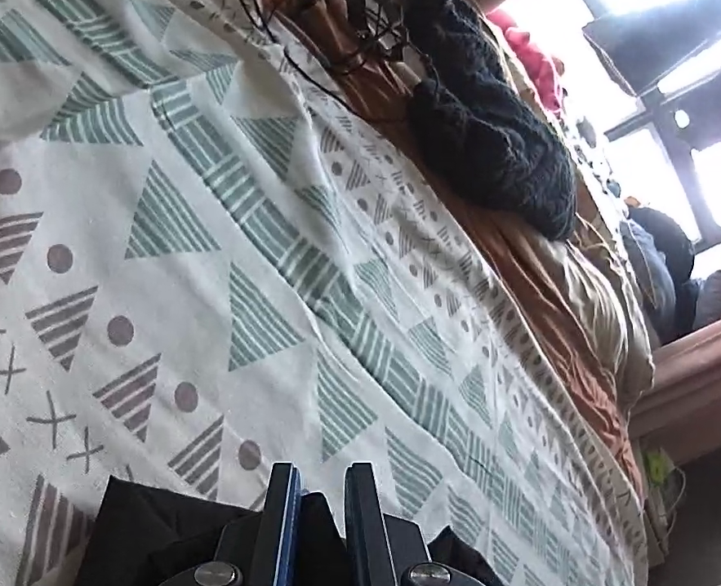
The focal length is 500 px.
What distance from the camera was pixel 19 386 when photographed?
155mm

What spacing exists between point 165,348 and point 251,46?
0.322 meters

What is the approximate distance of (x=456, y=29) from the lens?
86.0cm

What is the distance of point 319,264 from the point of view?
0.375 metres

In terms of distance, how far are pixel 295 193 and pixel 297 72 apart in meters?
0.218

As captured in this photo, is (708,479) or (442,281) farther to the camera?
(708,479)

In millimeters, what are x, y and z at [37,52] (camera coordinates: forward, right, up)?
(231, -188, 152)

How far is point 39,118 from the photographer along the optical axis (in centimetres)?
21.4

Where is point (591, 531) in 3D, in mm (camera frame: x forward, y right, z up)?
(650, 364, -353)

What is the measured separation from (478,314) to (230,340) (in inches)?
15.86

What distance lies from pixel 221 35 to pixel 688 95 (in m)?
1.854

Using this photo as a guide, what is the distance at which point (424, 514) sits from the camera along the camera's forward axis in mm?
333

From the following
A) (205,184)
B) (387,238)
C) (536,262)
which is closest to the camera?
(205,184)

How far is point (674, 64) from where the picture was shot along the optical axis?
1448mm

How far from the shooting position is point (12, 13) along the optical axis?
8.92 inches

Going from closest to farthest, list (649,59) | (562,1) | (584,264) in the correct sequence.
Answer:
(584,264) → (649,59) → (562,1)

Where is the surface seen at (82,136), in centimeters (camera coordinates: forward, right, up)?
(23.4, -14.8, 8.9)

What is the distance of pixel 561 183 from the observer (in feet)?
2.859

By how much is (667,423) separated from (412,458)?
1698mm

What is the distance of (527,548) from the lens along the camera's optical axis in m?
0.456

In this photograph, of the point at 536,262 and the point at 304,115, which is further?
the point at 536,262

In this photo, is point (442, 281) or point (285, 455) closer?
point (285, 455)

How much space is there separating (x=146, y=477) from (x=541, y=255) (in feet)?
2.596
